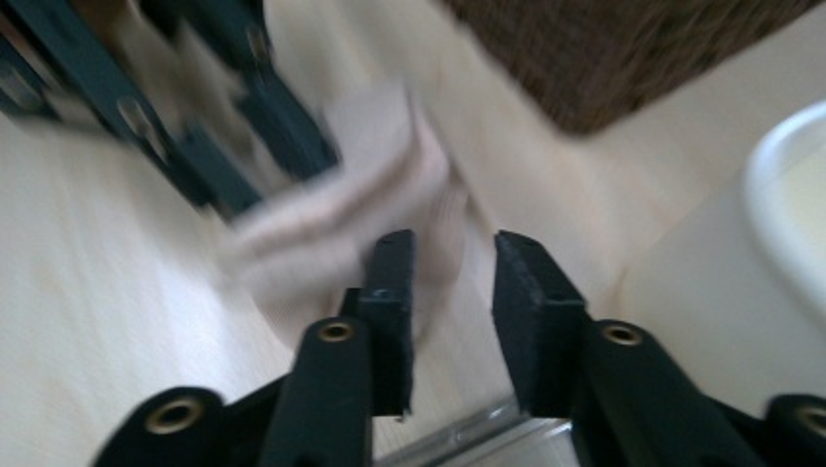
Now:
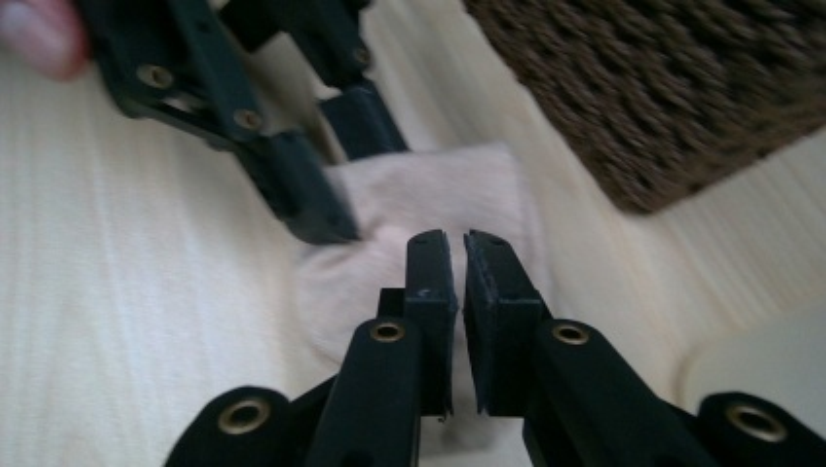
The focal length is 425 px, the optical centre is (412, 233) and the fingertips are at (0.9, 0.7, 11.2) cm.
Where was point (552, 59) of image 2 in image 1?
out of view
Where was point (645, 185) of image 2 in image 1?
[573, 105]
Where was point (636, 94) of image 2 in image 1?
[547, 13]
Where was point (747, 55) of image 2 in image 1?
out of view
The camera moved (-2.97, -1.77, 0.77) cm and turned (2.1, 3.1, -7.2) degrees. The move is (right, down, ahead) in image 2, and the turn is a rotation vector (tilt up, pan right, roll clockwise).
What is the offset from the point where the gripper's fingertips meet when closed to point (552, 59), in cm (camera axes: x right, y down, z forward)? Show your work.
In image 1: out of view, so can't triangulate
Estimated depth ≈ 17.8 cm
Right of the camera = (x - centre x) × depth / focal length = (552 - 412) × 17.8 / 425 = 5.9 cm
Down from the camera = (y - centre y) × depth / focal length = (59 - 233) × 17.8 / 425 = -7.3 cm
Offset = (right, down, depth) - fingertips = (5.9, -7.3, 17.8) - (0.9, 0.7, 11.2) = (5.0, -8.0, 6.6) cm
Would closing now pinch that exact spot? no
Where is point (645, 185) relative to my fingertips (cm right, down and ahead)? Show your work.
In image 1: (573, 105)
Lens distortion: small
Corrected for the turn = (573, 105) rotated by (-2.1, -3.1, 7.2) degrees = (559, 143)
Parallax in x = 559 - 645 = -86 px
Pixels from centre = 559 - 412 = 147 px
Depth = (focal length × move right - pixels from centre × move ahead) / parallax = (425 × (-2.97) - 147 × 0.77) / (-86) = (-1262.25 - 113.19) / (-86) = -1375.44 / (-86) = 16.0 cm
Right of the camera = (x - centre x) × depth / focal length = (645 - 412) × 16.0 / 425 = 8.8 cm
Down from the camera = (y - centre y) × depth / focal length = (185 - 233) × 16.0 / 425 = -1.8 cm
Offset = (right, down, depth) - fingertips = (8.8, -1.8, 16.0) - (0.9, 0.7, 11.2) = (7.9, -2.5, 4.8) cm
Would closing now pinch that exact spot? no
